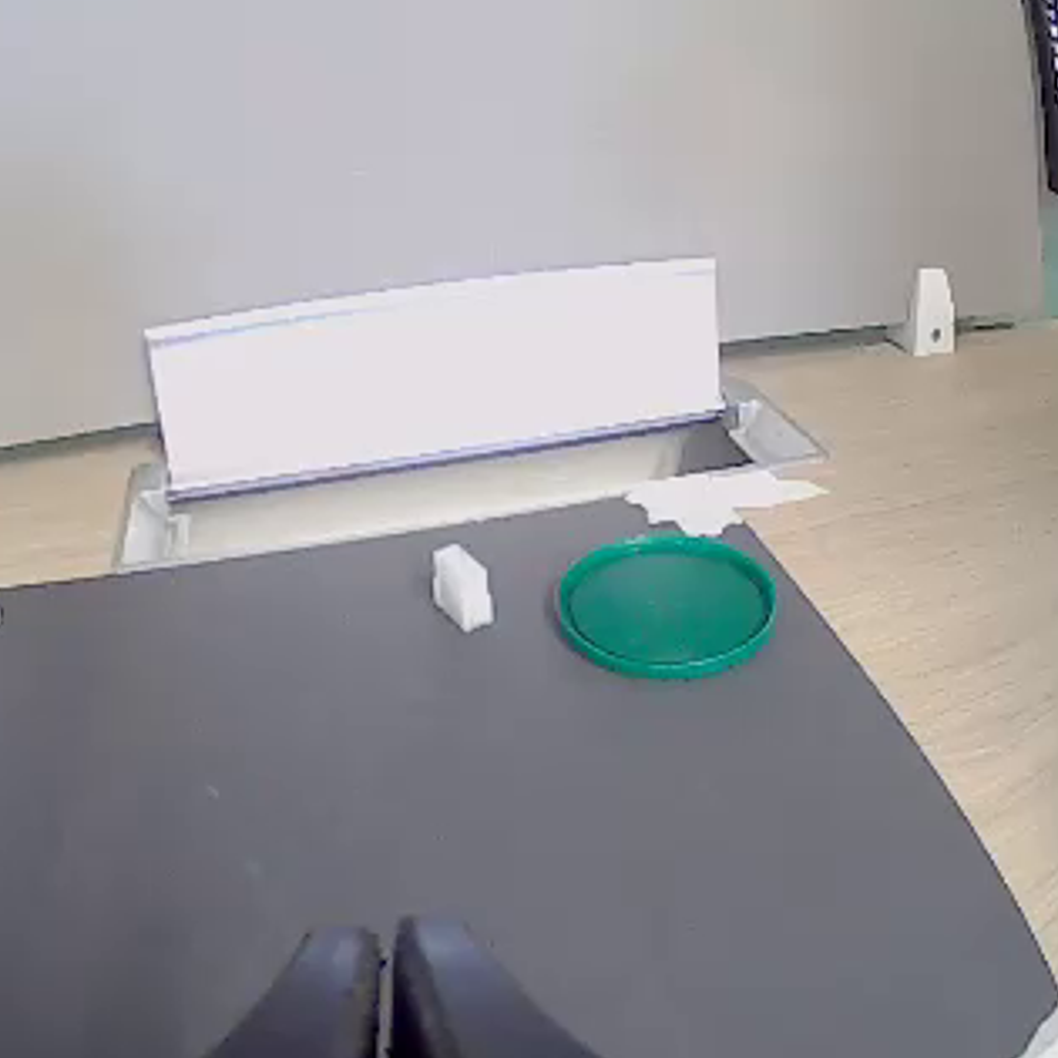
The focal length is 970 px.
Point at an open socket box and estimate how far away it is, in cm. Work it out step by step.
Position in the image: (441, 374)
Opposite edges: (162, 443), (721, 363)
Span in pixels = √((721 - 162)² + (443 - 363)²) = 565 px
Actual span ≈ 31.4 cm
Distance from the camera = focal length × actual span / span in pixels = 970 × 31.4 / 565 = 53.9 cm
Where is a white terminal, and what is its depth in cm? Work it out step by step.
Position in the image: (461, 589)
Opposite edges: (452, 544), (469, 633)
Span in pixels = √((469 - 452)² + (633 - 544)²) = 91 px
Actual span ≈ 3.4 cm
Distance from the camera = focal length × actual span / span in pixels = 970 × 3.4 / 91 = 36.2 cm
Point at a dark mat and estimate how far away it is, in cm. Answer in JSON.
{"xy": [340, 794], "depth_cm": 28.2}
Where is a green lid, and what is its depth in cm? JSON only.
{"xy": [666, 606], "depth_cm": 35.1}
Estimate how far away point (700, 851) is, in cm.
24.1
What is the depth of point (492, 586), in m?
0.379
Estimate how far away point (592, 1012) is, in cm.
19.4
